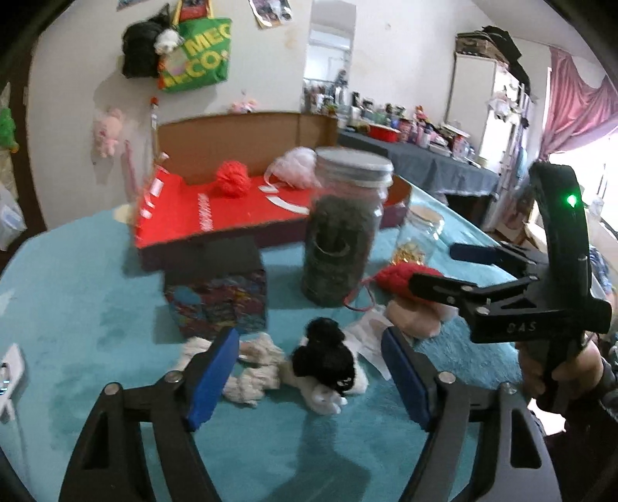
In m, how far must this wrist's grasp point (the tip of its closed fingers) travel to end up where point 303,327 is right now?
0.060

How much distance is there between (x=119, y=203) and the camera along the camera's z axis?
997mm

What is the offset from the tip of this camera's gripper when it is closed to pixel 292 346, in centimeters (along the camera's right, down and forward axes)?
(-1.2, 2.5, 4.3)

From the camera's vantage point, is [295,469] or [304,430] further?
[304,430]

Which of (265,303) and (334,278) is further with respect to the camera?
(334,278)

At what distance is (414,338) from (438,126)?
2071mm

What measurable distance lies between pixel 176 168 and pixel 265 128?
0.612 feet

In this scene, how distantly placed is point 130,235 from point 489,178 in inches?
70.25

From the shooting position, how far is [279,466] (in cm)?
10.2

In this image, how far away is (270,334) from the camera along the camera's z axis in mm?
180

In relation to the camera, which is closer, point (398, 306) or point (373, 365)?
point (373, 365)

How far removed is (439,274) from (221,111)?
127.6cm

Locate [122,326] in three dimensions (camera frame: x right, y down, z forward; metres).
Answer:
(-0.167, 0.053, 0.159)

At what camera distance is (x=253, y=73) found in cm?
90.3

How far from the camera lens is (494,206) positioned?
1.375 m

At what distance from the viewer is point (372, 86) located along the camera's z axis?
1.164 metres

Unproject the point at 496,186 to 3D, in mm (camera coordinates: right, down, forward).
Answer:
(1370, -598, 1256)

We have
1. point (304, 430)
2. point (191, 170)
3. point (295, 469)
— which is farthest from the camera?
point (191, 170)

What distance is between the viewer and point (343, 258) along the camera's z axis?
0.176 m

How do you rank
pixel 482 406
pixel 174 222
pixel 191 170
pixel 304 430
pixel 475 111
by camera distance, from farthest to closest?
1. pixel 475 111
2. pixel 191 170
3. pixel 174 222
4. pixel 304 430
5. pixel 482 406

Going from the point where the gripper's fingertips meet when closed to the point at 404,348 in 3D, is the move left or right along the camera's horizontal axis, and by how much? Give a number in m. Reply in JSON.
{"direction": "right", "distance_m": 0.039}

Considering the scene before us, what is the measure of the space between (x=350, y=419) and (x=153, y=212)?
318 mm

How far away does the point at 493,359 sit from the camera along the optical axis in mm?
166

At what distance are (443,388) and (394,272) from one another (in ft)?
0.519

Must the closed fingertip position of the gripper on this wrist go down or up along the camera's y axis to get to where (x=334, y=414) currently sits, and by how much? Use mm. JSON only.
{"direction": "down", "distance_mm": 60}

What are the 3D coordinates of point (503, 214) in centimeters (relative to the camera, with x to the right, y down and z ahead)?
(206.0, -56.8, 184.2)

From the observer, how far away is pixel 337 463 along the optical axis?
10.6cm
